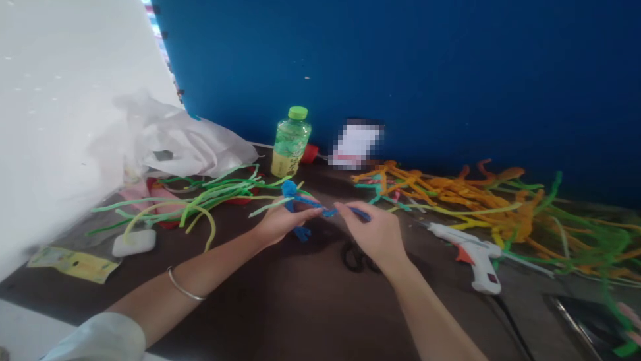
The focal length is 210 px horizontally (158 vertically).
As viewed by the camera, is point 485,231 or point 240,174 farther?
point 485,231

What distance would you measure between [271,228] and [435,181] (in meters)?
0.391

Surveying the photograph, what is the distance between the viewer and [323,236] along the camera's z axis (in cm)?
40.3

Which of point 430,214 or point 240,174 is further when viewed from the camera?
point 430,214

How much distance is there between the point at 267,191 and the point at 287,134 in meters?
0.172

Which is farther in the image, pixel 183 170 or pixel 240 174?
pixel 240 174

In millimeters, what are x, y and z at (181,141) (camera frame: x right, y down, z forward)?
(-255, -93, 337)

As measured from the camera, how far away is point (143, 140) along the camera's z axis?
0.276 meters

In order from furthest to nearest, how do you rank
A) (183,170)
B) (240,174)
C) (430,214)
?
(430,214) > (240,174) > (183,170)

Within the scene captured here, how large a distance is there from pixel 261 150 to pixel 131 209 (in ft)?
1.049

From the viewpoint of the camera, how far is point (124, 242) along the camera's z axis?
0.275 meters

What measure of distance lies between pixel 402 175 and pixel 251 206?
1.129 ft

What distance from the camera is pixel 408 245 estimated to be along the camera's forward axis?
1.416 ft

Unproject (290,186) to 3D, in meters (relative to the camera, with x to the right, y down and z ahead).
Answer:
(-0.051, 0.013, 0.350)

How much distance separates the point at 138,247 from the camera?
0.920ft

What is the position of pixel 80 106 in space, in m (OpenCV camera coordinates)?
(-0.355, -0.143, 0.227)

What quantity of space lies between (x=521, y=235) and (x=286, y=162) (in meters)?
0.441

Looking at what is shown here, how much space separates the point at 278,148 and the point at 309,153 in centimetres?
11.3

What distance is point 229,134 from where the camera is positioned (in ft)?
1.335

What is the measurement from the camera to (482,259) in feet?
1.413

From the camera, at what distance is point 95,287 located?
248mm

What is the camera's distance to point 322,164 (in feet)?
1.757

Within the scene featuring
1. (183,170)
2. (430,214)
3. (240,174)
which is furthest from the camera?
(430,214)
